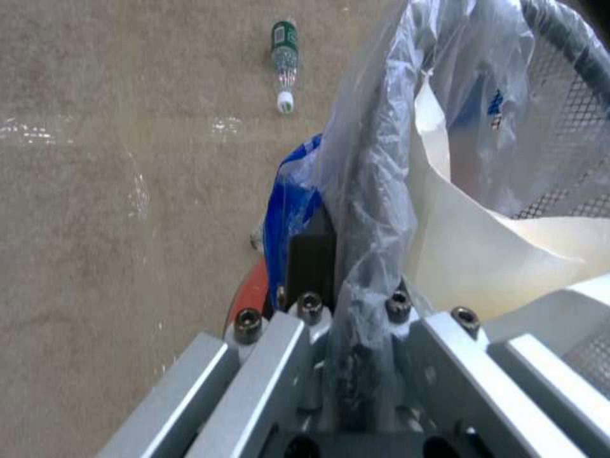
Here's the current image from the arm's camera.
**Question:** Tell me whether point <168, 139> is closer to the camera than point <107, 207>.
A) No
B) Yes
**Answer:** A

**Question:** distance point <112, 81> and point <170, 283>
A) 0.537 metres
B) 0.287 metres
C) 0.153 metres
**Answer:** B

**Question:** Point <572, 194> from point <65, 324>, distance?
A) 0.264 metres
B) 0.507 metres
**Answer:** B

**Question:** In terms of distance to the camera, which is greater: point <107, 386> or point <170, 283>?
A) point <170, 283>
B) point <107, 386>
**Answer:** A

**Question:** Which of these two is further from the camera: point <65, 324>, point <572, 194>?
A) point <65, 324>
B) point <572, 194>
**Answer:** A

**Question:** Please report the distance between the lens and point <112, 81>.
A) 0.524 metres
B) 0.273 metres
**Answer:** A

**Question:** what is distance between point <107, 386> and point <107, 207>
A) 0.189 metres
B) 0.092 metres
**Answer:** A

